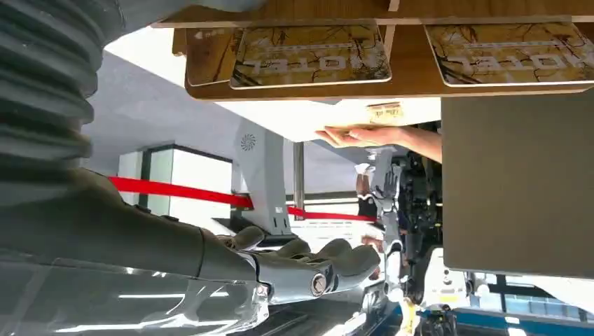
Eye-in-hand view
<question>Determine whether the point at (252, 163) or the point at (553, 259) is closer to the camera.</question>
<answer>The point at (553, 259).</answer>
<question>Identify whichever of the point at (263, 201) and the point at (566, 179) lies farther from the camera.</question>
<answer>The point at (263, 201).</answer>
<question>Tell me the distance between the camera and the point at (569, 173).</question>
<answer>24.0 centimetres.</answer>
